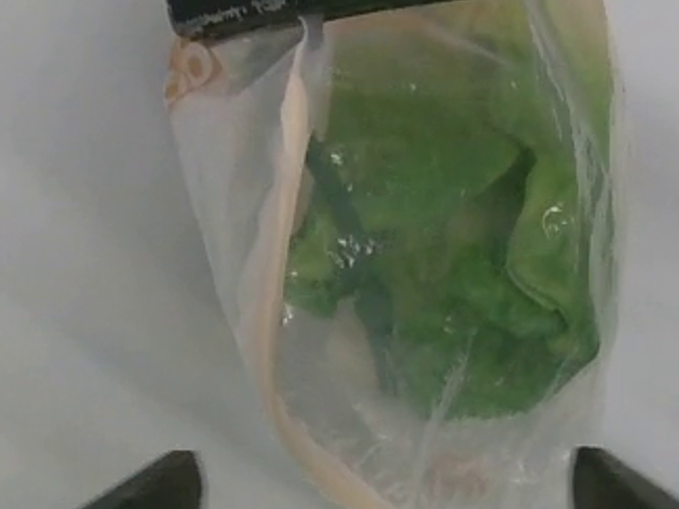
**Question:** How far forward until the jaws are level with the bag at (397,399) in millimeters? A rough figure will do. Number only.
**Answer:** 101

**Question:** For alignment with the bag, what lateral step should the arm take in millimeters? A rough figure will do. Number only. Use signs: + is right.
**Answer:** 6

